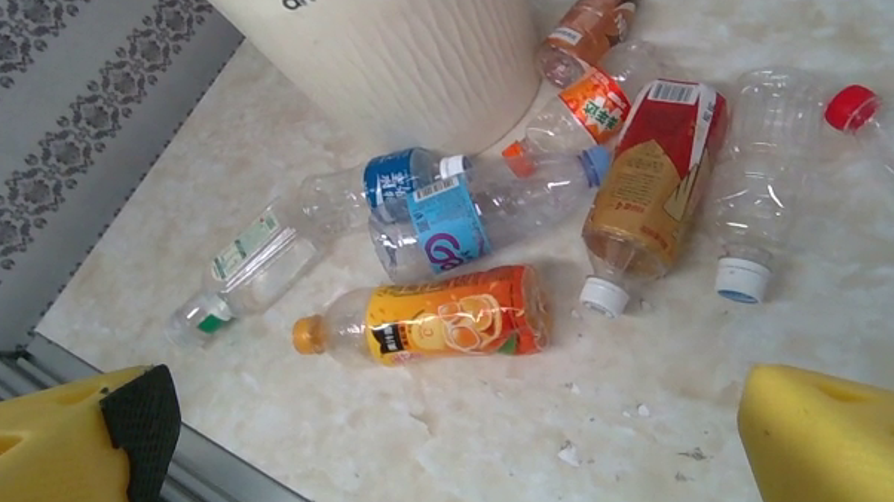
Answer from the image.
(1) Hit the red label seen at <657, 183> sideways toward the farthest side edge of the frame. Which way is that, left or right?
Solution: Left
(2) To reach the white cap seen at <743, 281> from the image centre, should the gripper move towards or away from the image's left edge?
Solution: Away from
